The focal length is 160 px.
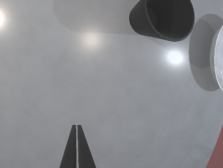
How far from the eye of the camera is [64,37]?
27.5 cm

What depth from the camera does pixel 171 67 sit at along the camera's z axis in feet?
1.12

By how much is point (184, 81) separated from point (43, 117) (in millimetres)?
322

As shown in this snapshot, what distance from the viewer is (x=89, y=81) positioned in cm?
30.4

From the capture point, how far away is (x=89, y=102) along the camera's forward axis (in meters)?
0.31

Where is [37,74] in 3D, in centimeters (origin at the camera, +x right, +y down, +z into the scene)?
(-13.7, -1.8, 27.8)

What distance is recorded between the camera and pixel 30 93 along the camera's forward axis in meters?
0.28

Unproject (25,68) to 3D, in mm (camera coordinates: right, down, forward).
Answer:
(-158, -29, 270)

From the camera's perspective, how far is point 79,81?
30.0 cm

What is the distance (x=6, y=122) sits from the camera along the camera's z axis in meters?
0.28

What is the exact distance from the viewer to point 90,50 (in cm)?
29.2
